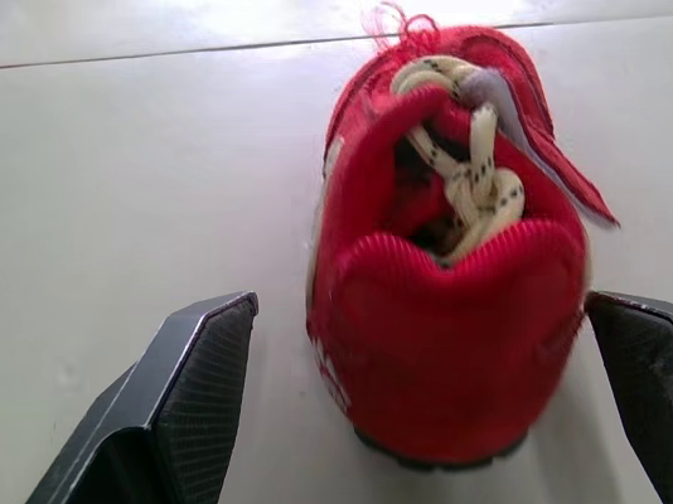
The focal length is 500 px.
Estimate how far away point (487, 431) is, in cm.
9.3
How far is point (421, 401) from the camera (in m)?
0.088
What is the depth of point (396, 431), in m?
0.096
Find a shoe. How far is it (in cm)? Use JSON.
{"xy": [449, 276], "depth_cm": 7.4}
